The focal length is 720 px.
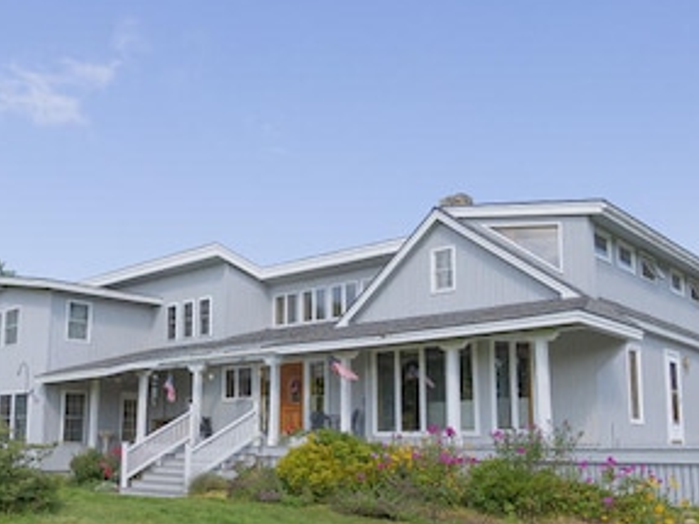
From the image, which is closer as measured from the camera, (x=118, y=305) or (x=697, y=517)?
(x=697, y=517)

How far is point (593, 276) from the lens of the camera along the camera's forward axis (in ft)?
56.9

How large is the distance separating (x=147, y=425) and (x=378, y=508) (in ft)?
43.7

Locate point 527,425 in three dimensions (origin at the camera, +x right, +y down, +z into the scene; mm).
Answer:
(3740, 3520, 15248)

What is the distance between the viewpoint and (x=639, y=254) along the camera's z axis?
1985cm

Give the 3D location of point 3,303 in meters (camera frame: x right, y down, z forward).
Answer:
(-12.31, 1.53, 24.81)

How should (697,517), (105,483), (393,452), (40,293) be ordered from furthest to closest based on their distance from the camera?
(40,293) → (105,483) → (393,452) → (697,517)

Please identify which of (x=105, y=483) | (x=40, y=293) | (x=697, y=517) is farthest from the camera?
(x=40, y=293)

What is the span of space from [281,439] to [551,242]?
809 cm

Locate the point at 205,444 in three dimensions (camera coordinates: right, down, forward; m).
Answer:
(-3.46, 4.43, 16.70)

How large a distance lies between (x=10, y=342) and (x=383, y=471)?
16.9 meters

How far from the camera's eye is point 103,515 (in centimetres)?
1135

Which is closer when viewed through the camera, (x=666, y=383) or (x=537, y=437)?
(x=537, y=437)

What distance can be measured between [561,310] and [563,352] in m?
2.88

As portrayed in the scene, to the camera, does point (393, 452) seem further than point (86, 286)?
No

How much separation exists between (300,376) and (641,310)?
29.8 feet

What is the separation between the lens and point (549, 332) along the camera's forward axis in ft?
46.8

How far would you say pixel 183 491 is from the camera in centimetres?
1539

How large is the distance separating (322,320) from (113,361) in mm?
6946

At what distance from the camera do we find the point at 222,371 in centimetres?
2160

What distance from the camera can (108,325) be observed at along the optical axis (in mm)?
24484

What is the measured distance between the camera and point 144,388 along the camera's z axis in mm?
21168

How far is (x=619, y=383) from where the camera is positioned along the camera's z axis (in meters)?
15.9
